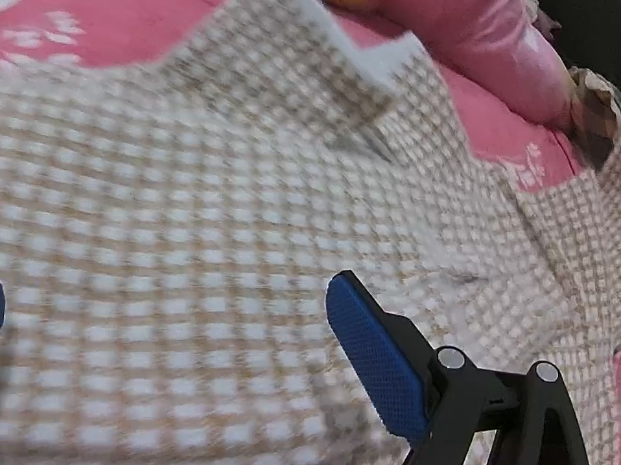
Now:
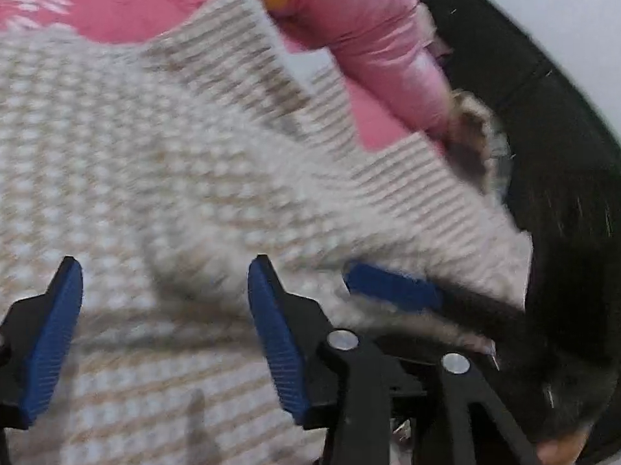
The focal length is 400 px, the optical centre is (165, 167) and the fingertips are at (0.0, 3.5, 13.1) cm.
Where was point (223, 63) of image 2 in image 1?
[264, 70]
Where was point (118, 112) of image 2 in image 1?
[87, 152]
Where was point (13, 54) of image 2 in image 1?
out of view
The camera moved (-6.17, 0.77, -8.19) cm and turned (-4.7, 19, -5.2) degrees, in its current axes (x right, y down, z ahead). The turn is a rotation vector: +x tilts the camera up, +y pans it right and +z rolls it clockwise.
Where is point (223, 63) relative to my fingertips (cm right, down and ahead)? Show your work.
In image 1: (264, 70)
Lens distortion: small
Without the rotation = (264, 70) rotated by (4.7, -19, 5.2) degrees = (140, 41)
Disparity in x = 140 - 223 = -83 px
Pixels from centre = 140 - 165 = -25 px
Depth = (focal length · move right - pixels from centre · move ahead) / disparity = (400 · (-6.17) - (-25) · (-8.19)) / (-83) = (-2468 - 204.75) / (-83) = -2672.75 / (-83) = 32.2 cm
Right of the camera ≈ 4.8 cm
Down from the camera ≈ -8.7 cm
Offset = (right, down, depth) - fingertips = (4.8, -8.7, 32.2) - (0.0, 3.5, 13.1) = (4.8, -12.2, 19.1) cm
Between the fingers? no
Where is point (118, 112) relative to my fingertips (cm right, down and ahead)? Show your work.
In image 1: (87, 152)
Lens distortion: small
Without the rotation = (87, 152) rotated by (4.7, -19, 5.2) degrees = (-64, 100)
Disparity in x = -64 - 118 = -182 px
Pixels from centre = -64 - 165 = -229 px
Depth = (focal length · move right - pixels from centre · move ahead) / disparity = (400 · (-6.17) - (-229) · (-8.19)) / (-182) = (-2468 - 1875.51) / (-182) = -4343.51 / (-182) = 23.9 cm
Right of the camera = (x - centre x) · depth / focal length = (118 - 165) · 23.9 / 400 = -2.8 cm
Down from the camera = (y - centre y) · depth / focal length = (112 - 167) · 23.9 / 400 = -3.3 cm
Offset = (right, down, depth) - fingertips = (-2.8, -3.3, 23.9) - (0.0, 3.5, 13.1) = (-2.8, -6.8, 10.8) cm
Between the fingers? no
